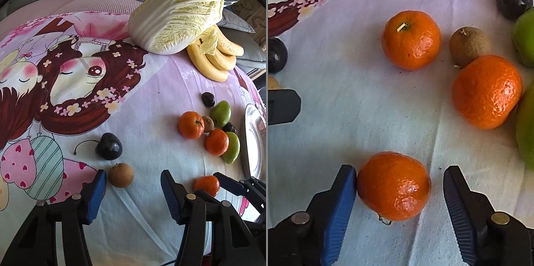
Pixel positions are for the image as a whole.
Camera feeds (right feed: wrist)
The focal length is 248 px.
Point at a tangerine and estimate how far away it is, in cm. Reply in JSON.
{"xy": [394, 186], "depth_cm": 10.8}
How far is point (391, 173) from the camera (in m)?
0.110
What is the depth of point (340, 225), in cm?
8.7
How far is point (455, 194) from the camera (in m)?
0.099
